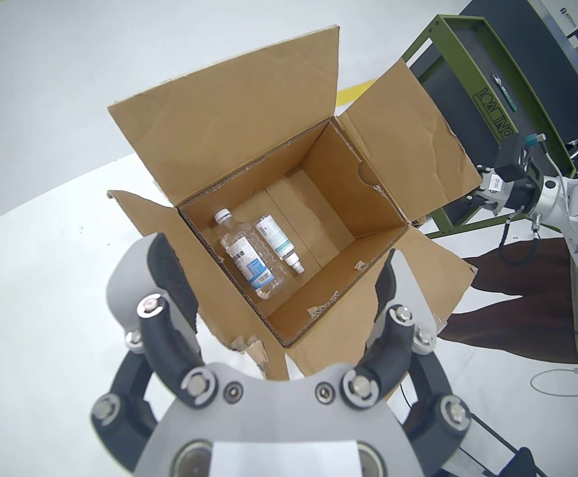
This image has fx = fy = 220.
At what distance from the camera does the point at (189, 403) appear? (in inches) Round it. 2 in, roughly.
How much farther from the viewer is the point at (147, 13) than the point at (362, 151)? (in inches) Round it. 30 in farther.
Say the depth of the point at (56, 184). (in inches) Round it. Close to 34 in.
